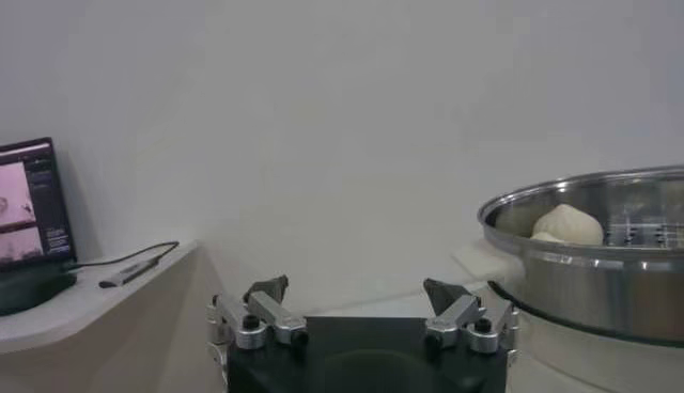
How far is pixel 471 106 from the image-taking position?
2.152 feet

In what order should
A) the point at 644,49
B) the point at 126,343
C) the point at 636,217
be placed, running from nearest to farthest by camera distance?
the point at 636,217
the point at 644,49
the point at 126,343

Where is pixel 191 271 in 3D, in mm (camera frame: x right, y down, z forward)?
(-305, 141, 714)

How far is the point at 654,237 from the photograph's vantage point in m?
0.429

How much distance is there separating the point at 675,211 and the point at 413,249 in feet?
1.266

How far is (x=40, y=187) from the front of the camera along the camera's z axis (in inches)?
26.62

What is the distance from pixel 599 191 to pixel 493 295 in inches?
9.07

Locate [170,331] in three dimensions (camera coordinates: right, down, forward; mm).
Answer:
(-359, 271, 733)

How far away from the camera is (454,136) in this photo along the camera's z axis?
0.664m

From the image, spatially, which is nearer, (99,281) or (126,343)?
(99,281)

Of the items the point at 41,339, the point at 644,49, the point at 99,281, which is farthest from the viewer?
the point at 644,49

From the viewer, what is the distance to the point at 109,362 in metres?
0.751

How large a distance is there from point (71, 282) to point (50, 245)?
0.212 meters

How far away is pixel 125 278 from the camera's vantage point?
48.6 cm

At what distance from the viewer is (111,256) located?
70.9cm

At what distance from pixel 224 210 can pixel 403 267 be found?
1.211ft

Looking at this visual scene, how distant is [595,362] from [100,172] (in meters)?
0.820

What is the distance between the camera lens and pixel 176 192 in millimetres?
693

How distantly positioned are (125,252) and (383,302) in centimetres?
52.6

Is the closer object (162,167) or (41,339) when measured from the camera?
(41,339)

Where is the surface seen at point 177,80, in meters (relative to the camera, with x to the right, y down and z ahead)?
(-0.311, -0.230, 0.664)

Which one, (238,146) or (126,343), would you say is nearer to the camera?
(238,146)

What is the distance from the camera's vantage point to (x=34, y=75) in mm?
674
